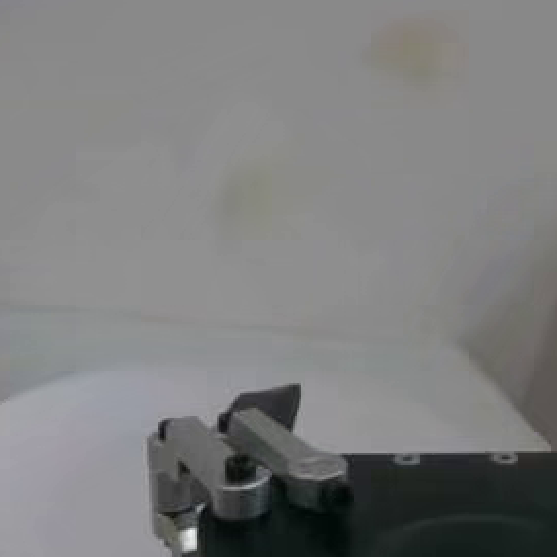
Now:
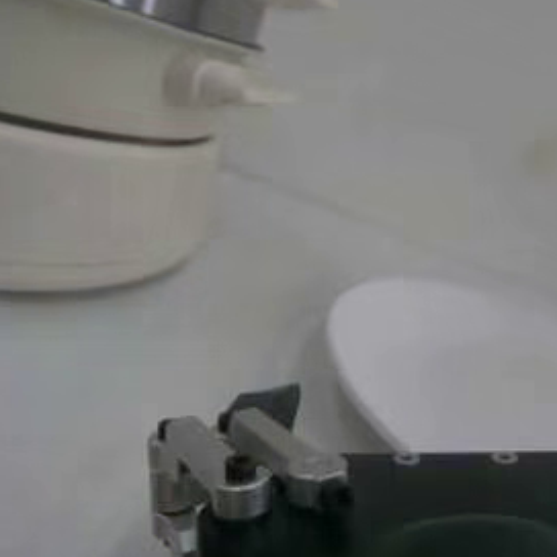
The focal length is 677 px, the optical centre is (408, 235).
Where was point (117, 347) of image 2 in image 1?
out of view
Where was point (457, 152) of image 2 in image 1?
[145, 216]
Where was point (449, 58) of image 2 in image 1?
[110, 124]
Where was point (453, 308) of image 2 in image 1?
[125, 391]
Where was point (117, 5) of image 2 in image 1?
out of view
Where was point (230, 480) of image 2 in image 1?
on the gripper
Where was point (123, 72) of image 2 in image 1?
out of view
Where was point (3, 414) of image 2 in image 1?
out of view
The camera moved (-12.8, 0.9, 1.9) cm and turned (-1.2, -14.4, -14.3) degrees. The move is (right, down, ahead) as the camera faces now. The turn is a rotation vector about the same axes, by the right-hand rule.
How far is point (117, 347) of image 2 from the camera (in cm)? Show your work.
Same point in image 1: out of view, so can't triangulate
Depth ~ 32.4 cm
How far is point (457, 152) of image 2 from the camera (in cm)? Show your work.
Same point in image 1: (145, 216)
Lens distortion: small
With the camera's turn undone = (145, 216) rotated by (1.2, 14.4, 14.3) degrees = (339, 163)
Parallax in x = 339 - 457 = -118 px
Pixels from centre = 339 - 408 = -69 px
Depth = (focal length * move right - pixels from centre * move ahead) / parallax = (677 * (-12.8) - (-69) * 1.9) / (-118) = (-8665.6 - (-131.1)) / (-118) = -8534.5 / (-118) = 72.3 cm
